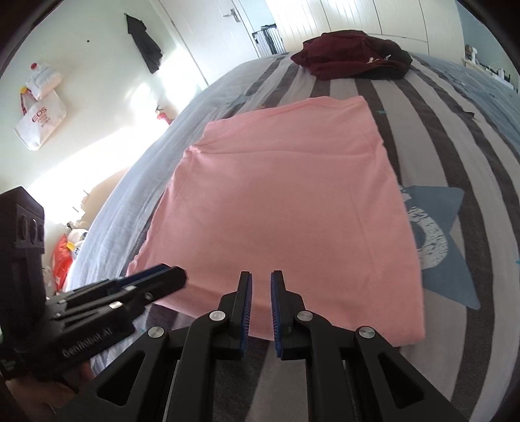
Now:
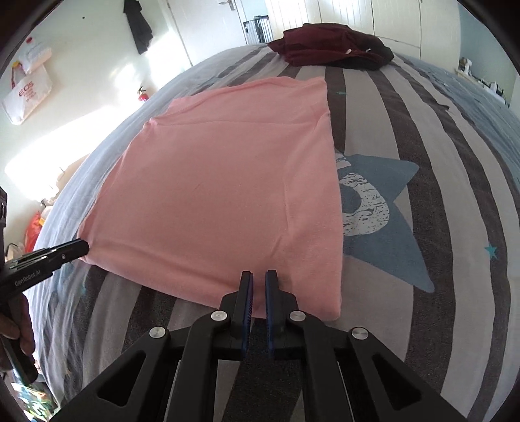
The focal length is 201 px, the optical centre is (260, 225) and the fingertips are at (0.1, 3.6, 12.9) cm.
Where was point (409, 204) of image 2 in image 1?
[461, 234]
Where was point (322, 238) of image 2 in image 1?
[404, 274]
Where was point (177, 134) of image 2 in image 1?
[226, 164]
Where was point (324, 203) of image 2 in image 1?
[401, 241]
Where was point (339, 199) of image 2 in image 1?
[412, 236]
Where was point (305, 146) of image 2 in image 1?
[371, 182]
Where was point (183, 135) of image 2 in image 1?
[233, 165]
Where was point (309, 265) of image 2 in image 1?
[397, 300]
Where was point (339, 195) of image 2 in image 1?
[411, 232]
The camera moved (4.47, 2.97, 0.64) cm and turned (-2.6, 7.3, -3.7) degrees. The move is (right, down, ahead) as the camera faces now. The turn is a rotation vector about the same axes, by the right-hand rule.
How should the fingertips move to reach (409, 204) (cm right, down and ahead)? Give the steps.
In image 1: (461, 234)
Lens distortion: too large to triangulate
Estimated depth ≈ 12.8 cm
Right of the camera ≈ 11.9 cm
Down from the camera ≈ -1.7 cm
Offset = (right, down, depth) - fingertips = (11.9, -1.7, 12.8) - (0.1, 3.6, 12.9) = (11.8, -5.3, -0.1) cm
Between the fingers? no
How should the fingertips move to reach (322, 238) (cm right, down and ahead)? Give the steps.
In image 1: (404, 274)
Lens distortion: too large to triangulate
Estimated depth ≈ 12.0 cm
Right of the camera = (x - centre x) · depth / focal length = (322 - 260) · 12.0 / 201 = 3.7 cm
Down from the camera = (y - centre y) · depth / focal length = (238 - 225) · 12.0 / 201 = 0.8 cm
Offset = (right, down, depth) - fingertips = (3.7, 0.8, 12.0) - (0.1, 3.6, 12.9) = (3.6, -2.8, -0.9) cm
Between the fingers? no
